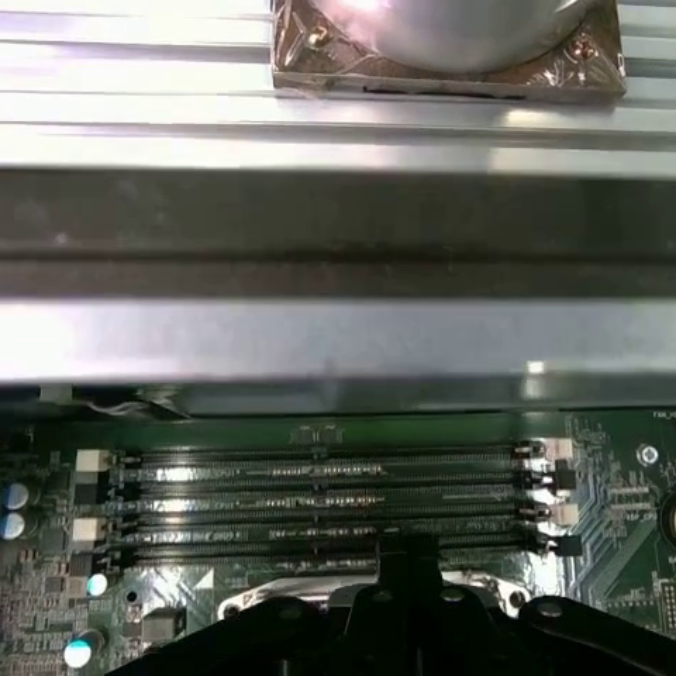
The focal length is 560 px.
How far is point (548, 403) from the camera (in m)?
0.196
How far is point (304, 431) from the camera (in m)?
0.192
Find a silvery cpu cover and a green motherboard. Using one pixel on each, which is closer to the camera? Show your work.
Silvery cpu cover: pixel (551, 49), depth ≈ 24.8 cm
Green motherboard: pixel (119, 534), depth ≈ 17.2 cm
Depths: 17.2 < 24.8
Closer to the camera: green motherboard
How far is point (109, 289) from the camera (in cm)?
4.7
